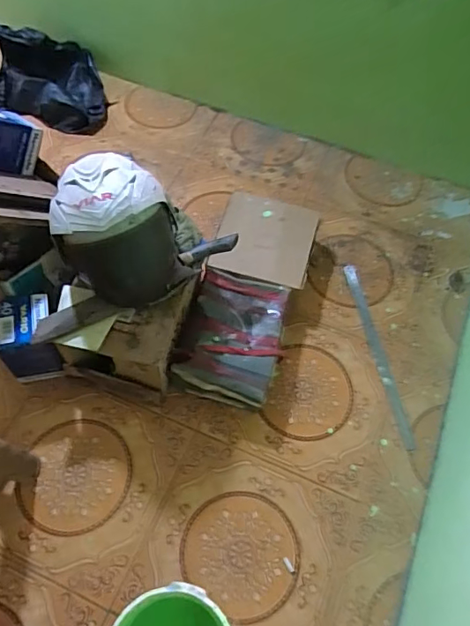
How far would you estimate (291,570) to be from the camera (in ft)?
3.437

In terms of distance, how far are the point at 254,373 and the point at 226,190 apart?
0.668 metres

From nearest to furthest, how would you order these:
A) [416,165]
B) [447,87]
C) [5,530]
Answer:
[5,530]
[447,87]
[416,165]

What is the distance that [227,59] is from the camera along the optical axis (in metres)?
1.589

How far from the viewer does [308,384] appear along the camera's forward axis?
1257 millimetres

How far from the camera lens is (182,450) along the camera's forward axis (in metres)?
1.159

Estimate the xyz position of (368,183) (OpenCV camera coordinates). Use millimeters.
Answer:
(415, -402, 1578)

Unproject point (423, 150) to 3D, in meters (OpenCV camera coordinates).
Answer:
(0.591, -0.509, 1.589)

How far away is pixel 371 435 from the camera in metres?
1.199

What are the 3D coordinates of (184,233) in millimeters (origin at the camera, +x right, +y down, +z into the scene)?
(-116, -185, 1168)

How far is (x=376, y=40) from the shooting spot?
1.428 meters

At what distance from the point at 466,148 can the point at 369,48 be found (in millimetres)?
413

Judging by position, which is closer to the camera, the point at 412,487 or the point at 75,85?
the point at 412,487

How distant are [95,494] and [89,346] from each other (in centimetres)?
33.4

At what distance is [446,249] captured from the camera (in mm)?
1485

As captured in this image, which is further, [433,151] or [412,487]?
[433,151]

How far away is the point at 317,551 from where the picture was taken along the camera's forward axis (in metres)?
1.072

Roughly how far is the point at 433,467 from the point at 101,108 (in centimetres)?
146.1

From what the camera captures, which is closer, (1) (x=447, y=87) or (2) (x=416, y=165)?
(1) (x=447, y=87)

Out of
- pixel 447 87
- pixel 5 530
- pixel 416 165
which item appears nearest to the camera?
pixel 5 530

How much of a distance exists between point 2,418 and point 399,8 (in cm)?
143.1

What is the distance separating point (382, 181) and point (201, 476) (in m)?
1.048

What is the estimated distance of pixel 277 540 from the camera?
1076mm
